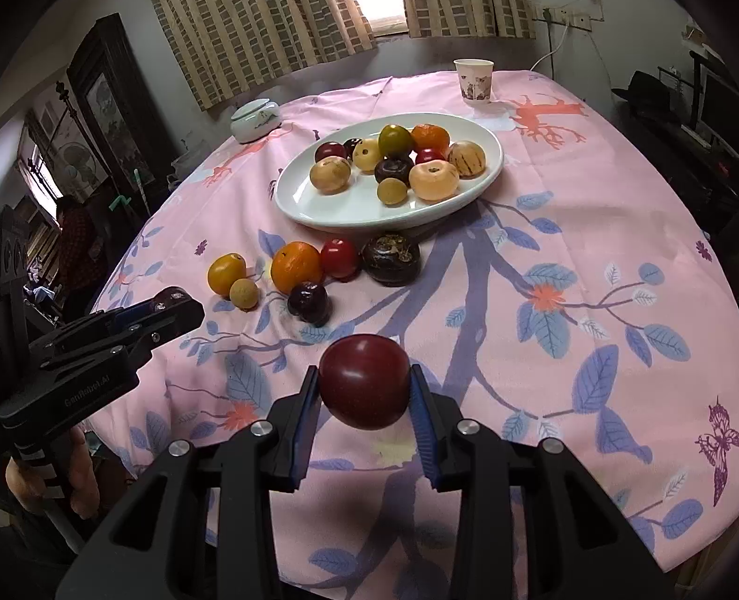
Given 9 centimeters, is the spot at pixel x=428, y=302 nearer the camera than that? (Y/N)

N.

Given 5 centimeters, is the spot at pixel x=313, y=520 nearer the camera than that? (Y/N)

N.

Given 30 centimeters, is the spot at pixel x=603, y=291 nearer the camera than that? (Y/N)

Y.

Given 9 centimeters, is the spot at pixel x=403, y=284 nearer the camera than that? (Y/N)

N.

